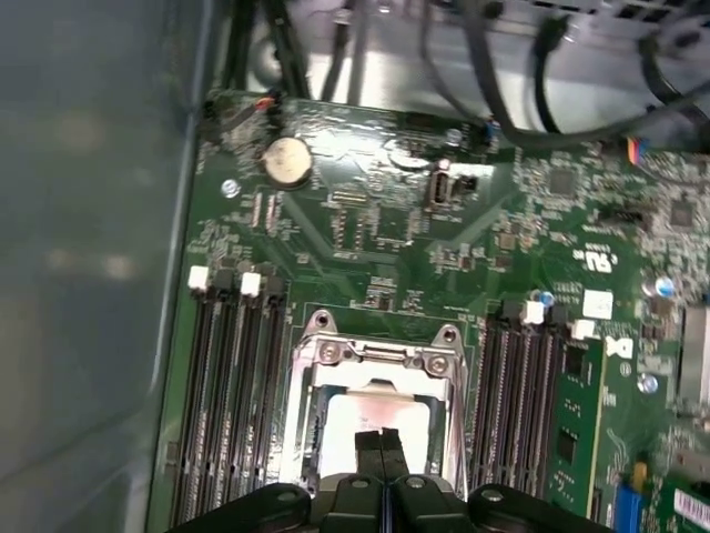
Find a socket and give the pixel.
Answer: [383, 358]
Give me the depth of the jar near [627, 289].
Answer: jar not visible
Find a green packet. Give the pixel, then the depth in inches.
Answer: no green packet visible
